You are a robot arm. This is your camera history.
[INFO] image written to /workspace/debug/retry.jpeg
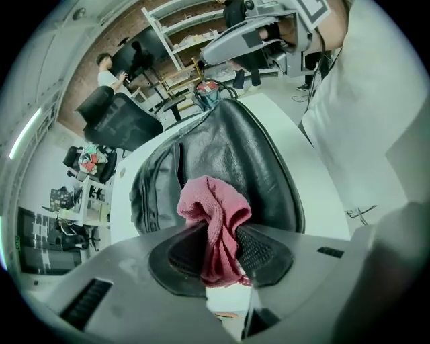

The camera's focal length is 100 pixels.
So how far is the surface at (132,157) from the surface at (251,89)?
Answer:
~203.8 centimeters
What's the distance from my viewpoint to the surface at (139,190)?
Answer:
~23.8 centimeters
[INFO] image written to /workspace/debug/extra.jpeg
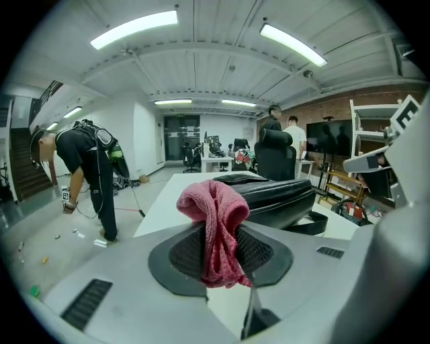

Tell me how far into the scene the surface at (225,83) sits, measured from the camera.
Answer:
~237.4 centimeters
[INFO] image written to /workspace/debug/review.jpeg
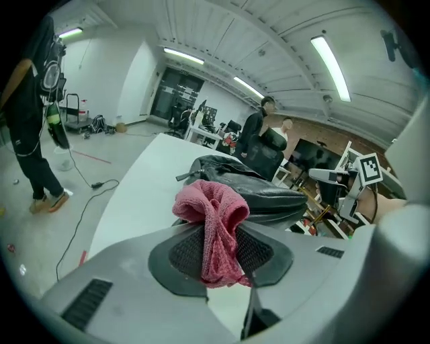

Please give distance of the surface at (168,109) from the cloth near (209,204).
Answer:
~507.3 centimeters
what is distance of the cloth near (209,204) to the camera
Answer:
~8.9 centimeters
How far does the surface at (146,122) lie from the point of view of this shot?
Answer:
~340.6 centimeters
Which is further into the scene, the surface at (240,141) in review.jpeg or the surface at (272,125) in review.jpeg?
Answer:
the surface at (272,125) in review.jpeg
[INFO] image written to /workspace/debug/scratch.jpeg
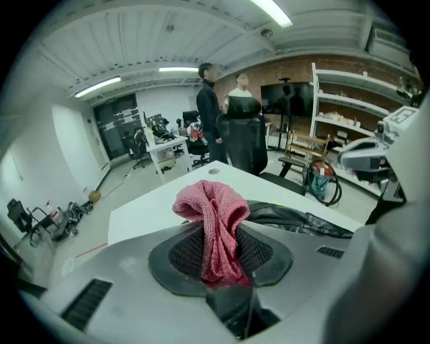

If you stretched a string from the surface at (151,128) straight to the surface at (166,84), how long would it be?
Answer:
~331.3 centimeters
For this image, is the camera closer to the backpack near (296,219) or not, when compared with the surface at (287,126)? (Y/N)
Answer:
Y
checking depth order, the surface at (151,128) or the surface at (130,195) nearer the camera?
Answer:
the surface at (151,128)
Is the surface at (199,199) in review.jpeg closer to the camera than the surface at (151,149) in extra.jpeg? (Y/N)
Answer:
Y
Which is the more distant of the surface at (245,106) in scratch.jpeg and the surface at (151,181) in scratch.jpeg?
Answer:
the surface at (151,181) in scratch.jpeg
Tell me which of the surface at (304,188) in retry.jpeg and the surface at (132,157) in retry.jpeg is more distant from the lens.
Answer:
the surface at (132,157) in retry.jpeg
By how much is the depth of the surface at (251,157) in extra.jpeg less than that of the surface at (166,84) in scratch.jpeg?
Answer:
75.6 centimeters
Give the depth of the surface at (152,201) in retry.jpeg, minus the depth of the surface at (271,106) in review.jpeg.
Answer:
-99.8 centimeters
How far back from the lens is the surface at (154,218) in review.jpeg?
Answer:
~15.6 centimeters
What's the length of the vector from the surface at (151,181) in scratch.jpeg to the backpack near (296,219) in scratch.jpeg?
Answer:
~232.6 centimeters
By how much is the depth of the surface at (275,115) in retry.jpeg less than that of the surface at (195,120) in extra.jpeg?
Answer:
418.2 centimeters
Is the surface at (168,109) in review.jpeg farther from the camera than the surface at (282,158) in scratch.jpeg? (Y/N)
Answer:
Y
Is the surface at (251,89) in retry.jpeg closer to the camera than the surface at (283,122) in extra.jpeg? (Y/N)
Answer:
Y
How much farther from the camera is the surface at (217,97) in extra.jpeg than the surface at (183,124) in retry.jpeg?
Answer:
264.5 centimeters
